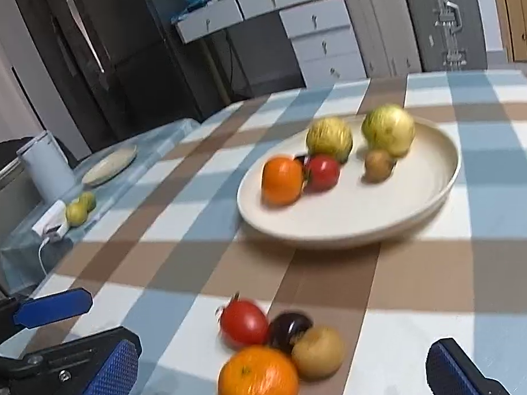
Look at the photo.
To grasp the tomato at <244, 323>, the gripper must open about 3.3 centimetres.
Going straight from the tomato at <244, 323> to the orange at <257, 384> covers 5.0 centimetres.
